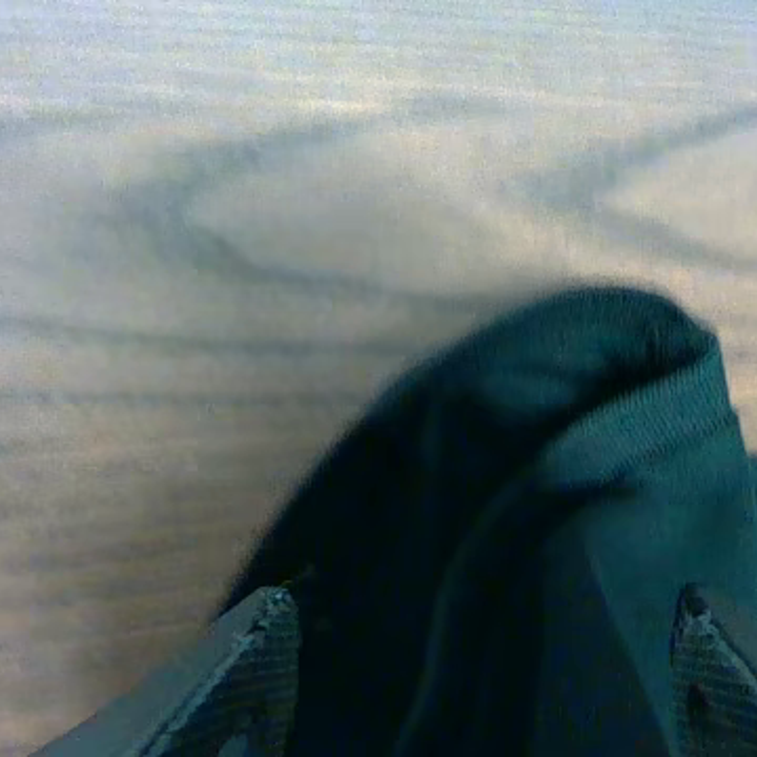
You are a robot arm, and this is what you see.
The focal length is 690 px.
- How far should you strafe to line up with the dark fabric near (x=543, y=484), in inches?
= right 0.6
